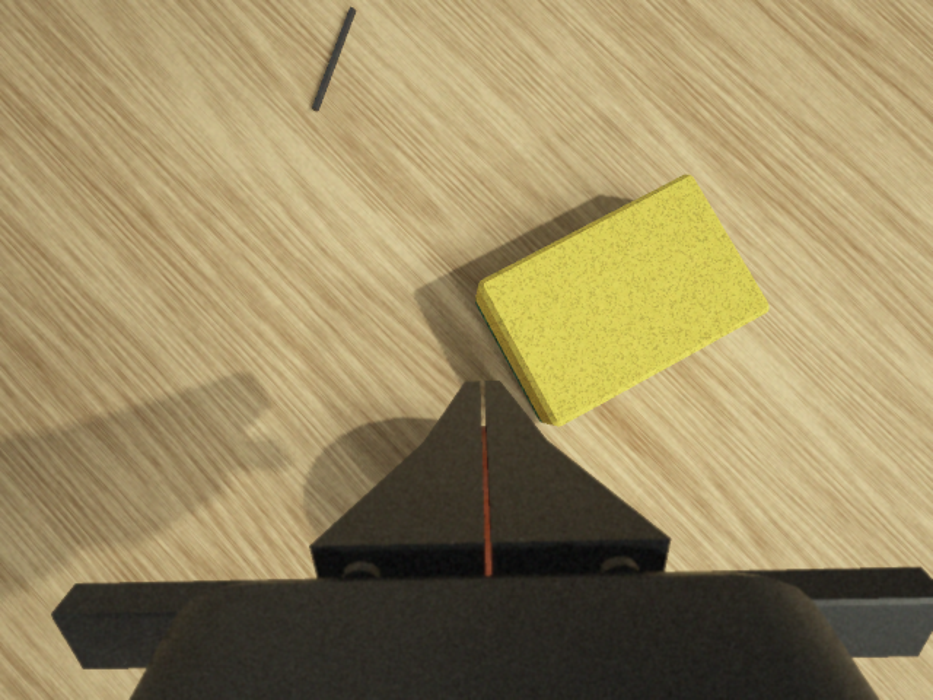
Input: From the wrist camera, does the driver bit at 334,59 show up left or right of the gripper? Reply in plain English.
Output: Compared with the jaws, the driver bit at 334,59 is off to the left.
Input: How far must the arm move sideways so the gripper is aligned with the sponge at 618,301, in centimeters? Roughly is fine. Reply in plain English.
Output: To line the gripper up with the sponge at 618,301, it needs to move 5 centimeters right.
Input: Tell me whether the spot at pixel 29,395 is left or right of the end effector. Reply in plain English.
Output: The lateral correction needed for the spot at pixel 29,395 is to the left.
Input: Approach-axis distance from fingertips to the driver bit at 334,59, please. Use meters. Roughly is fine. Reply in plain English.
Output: The forward distance from the fingertips along the tool axis to the driver bit at 334,59 is 0.16 meters.
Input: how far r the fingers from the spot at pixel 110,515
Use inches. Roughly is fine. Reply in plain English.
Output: The spot at pixel 110,515 lies roughly 7 inches from the fingertips.
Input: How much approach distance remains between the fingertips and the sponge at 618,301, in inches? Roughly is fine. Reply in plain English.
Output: Depth-wise, along the approach, the sponge at 618,301 lies in front of the fingers by 3 inches.
